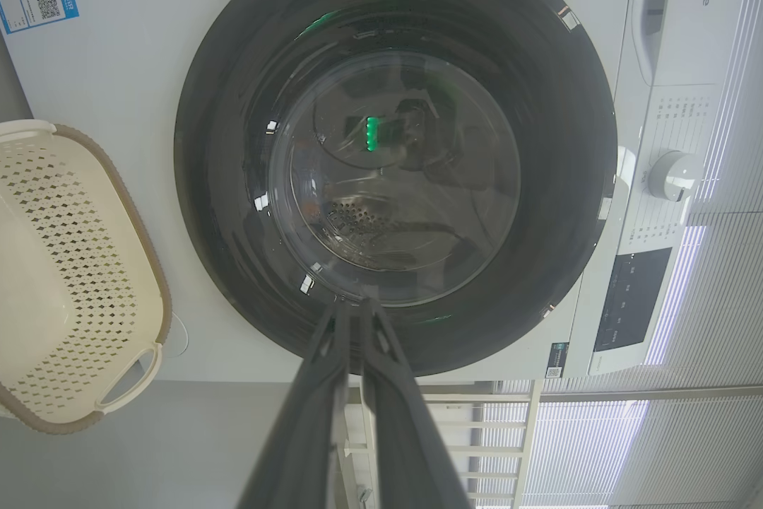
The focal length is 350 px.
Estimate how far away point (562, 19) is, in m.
0.313
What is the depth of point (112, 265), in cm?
44.9
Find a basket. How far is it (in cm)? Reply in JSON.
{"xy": [42, 309], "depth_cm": 43.9}
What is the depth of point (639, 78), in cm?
37.5
